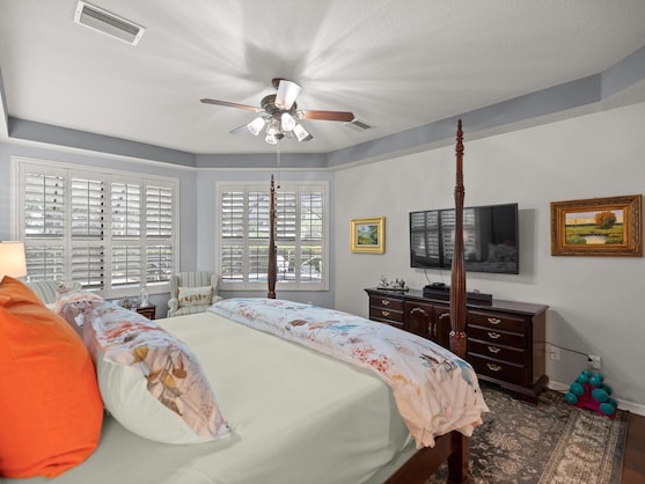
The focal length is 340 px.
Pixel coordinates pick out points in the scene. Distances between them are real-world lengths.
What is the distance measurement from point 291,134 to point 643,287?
3219 millimetres

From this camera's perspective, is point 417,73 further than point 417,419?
Yes

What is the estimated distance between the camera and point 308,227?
5173 mm

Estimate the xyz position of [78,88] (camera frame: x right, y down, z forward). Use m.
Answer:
(-2.06, -1.29, 2.85)

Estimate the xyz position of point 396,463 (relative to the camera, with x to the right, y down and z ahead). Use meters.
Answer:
(0.34, 1.01, 1.53)

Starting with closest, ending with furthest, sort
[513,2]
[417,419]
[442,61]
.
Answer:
[417,419] < [513,2] < [442,61]

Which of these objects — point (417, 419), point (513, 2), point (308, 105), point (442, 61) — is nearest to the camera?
point (417, 419)

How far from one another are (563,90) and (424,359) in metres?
2.68

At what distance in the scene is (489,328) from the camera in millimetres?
3055

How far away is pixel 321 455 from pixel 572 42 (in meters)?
2.87

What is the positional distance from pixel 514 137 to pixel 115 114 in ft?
13.3

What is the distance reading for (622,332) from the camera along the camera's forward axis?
277 centimetres

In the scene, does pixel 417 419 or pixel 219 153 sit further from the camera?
pixel 219 153

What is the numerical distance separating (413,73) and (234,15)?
1390 millimetres

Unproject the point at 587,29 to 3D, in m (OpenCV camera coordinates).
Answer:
(1.67, -1.33, 2.09)

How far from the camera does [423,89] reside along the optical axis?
2903 millimetres

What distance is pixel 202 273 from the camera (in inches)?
193

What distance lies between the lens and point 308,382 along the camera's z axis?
1500 mm

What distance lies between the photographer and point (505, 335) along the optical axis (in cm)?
296

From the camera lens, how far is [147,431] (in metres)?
1.05

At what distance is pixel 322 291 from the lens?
515 cm

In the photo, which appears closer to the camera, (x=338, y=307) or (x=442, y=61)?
(x=442, y=61)

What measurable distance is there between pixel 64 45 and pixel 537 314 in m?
4.10
